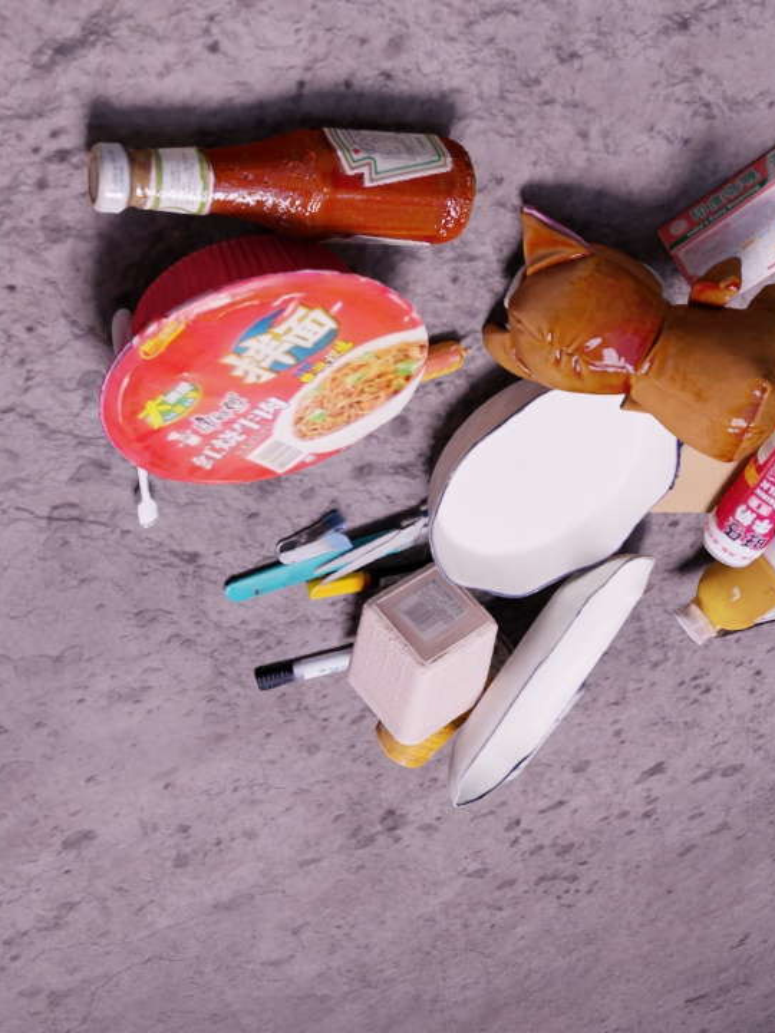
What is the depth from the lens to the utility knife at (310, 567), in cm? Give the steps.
Edge pixels: (224, 592), (418, 533)
Physical size across the view ≈ 15.4 cm
Size in pixels = sqrt((418 - 224)^2 + (592 - 533)^2) = 203 px
Focal length ≈ 1320 px
Depth = focal length * physical size / size in pixels = 1320 * 15.4 / 203 = 100.1 cm
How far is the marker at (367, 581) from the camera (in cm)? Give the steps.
Edge pixels: (307, 592), (414, 570)
Physical size across the view ≈ 8.6 cm
Size in pixels = sqrt((414 - 307)^2 + (592 - 570)^2) = 109 px
Depth = focal length * physical size / size in pixels = 1320 * 8.6 / 109 = 104.1 cm
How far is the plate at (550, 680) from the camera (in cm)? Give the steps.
Edge pixels: (631, 555), (455, 805)
Physical size across the view ≈ 25.7 cm
Size in pixels = sqrt((631 - 455)^2 + (805 - 555)^2) = 306 px
Depth = focal length * physical size / size in pixels = 1320 * 25.7 / 306 = 110.9 cm
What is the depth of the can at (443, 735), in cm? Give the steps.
Edge pixels: (378, 744), (513, 646)
Physical size across the view ≈ 14.8 cm
Size in pixels = sqrt((513 - 378)^2 + (744 - 646)^2) = 167 px
Depth = focal length * physical size / size in pixels = 1320 * 14.8 / 167 = 117.0 cm
